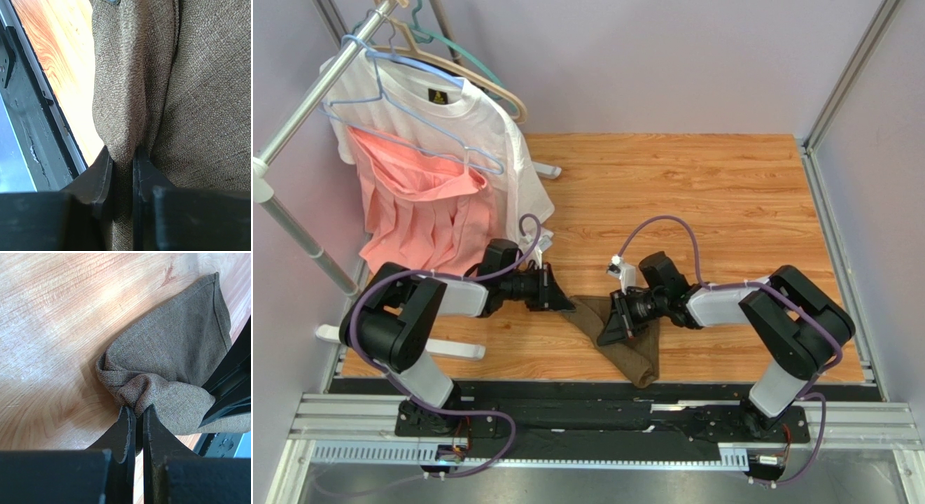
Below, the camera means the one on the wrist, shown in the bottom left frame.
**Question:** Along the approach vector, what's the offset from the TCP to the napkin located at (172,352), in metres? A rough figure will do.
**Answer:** 0.06 metres

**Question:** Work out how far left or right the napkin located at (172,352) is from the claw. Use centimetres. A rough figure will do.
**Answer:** 3 centimetres to the right

